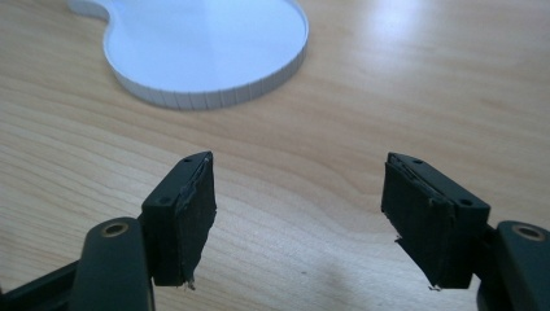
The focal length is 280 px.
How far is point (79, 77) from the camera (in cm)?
22.1
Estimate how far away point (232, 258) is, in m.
0.142
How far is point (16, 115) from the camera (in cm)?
19.8
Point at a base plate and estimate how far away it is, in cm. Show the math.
Location: (209, 44)
Endpoints: (104, 55), (305, 55)
Apparent span = 305 - 104 = 201 px
Physical span ≈ 15.6 cm
Depth = focal length · physical span / apparent span = 280 · 15.6 / 201 = 21.7 cm
